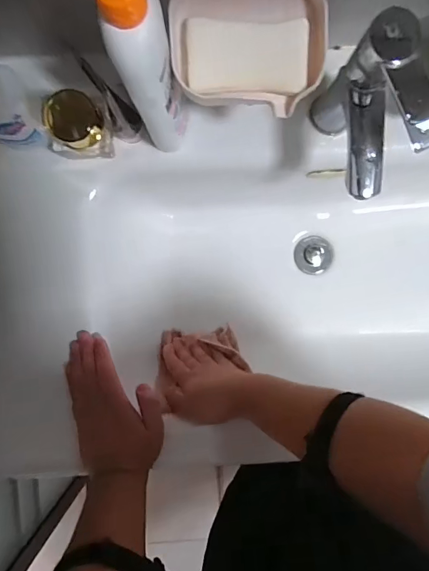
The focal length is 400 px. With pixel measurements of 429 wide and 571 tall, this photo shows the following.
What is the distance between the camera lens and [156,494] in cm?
119.6

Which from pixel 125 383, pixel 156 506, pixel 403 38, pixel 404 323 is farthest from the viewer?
pixel 156 506

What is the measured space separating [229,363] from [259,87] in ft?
1.184

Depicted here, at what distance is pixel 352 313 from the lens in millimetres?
706

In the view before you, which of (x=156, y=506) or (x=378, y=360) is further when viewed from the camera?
(x=156, y=506)

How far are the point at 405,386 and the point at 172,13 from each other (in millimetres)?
626

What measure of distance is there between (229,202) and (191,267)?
0.121 meters

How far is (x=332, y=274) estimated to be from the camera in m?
0.707

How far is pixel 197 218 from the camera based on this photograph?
2.093ft

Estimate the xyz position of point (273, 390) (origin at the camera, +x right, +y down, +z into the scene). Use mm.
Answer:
(63, 112, 422)

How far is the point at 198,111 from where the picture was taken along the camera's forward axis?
0.494m

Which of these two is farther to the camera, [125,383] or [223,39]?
[125,383]

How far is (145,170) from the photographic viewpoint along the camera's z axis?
0.538 metres

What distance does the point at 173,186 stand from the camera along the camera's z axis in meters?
0.591

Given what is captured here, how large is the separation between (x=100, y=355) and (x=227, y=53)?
1.139ft

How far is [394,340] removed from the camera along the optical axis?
681 millimetres

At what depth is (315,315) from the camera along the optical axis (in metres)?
0.722

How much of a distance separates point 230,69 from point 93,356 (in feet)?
1.131

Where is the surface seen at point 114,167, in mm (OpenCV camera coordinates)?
(-123, -146, 510)

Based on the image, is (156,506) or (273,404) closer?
(273,404)

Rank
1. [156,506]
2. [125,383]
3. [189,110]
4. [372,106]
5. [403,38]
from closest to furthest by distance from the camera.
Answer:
1. [403,38]
2. [372,106]
3. [189,110]
4. [125,383]
5. [156,506]

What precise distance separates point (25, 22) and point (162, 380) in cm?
46.8

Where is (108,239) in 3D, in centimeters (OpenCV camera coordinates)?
(-14.2, -6.1, 55.2)
